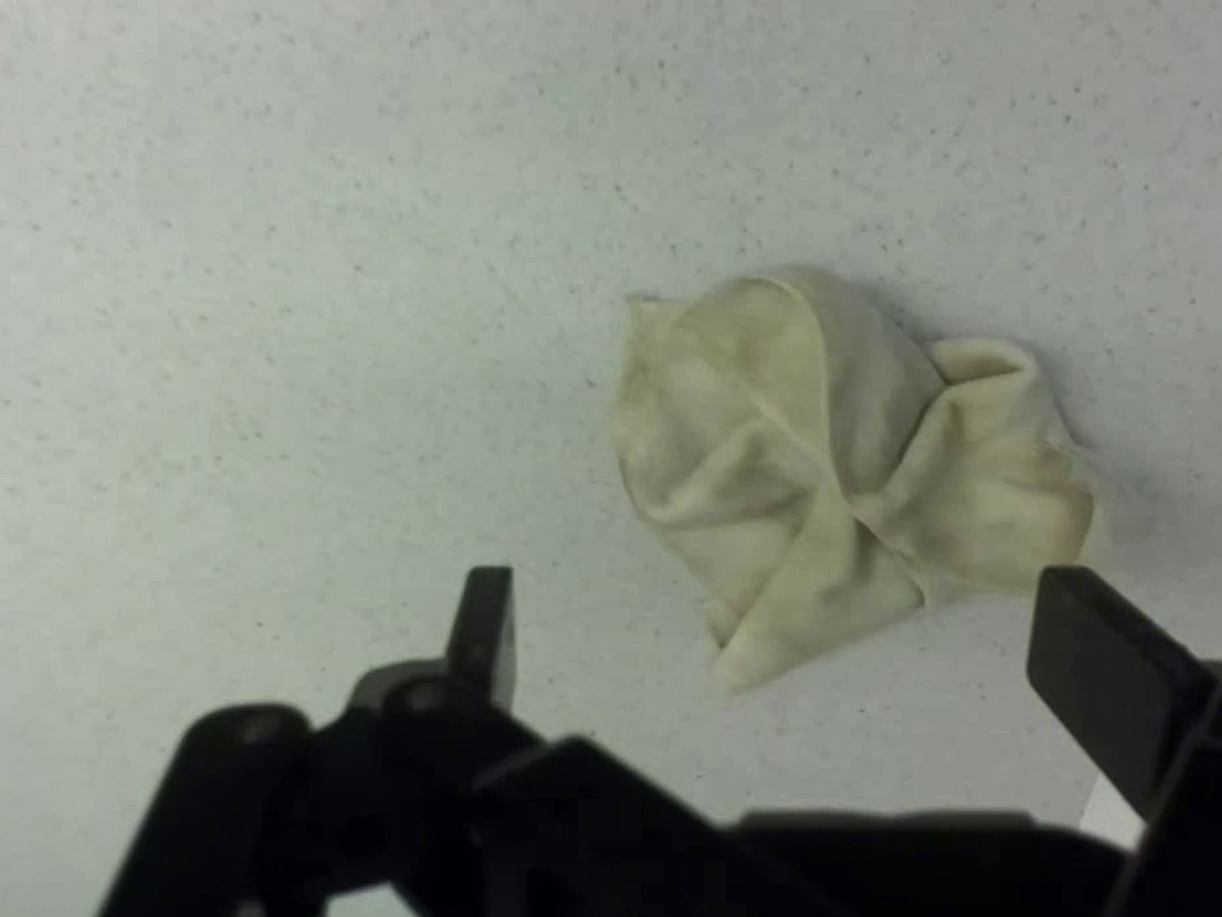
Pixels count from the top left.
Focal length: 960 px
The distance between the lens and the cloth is 13 inches.
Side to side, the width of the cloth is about 6 inches.
